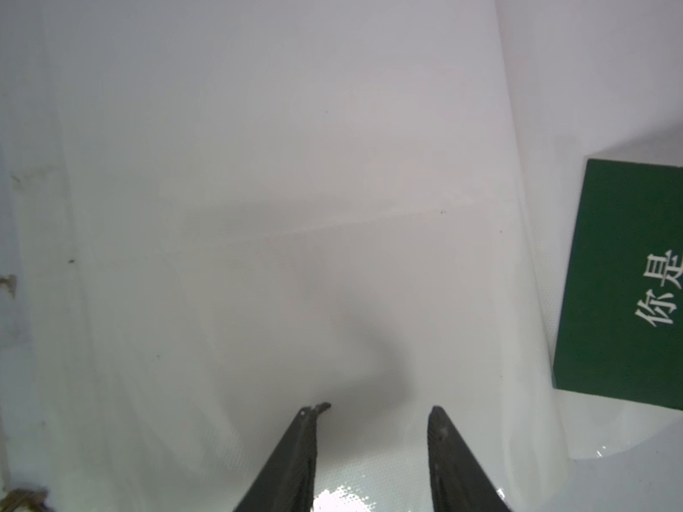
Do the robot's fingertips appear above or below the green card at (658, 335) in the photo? Below
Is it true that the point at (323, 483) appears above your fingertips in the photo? No
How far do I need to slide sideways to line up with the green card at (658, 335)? Right: 133 millimeters
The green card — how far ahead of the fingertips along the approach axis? About 39 millimeters
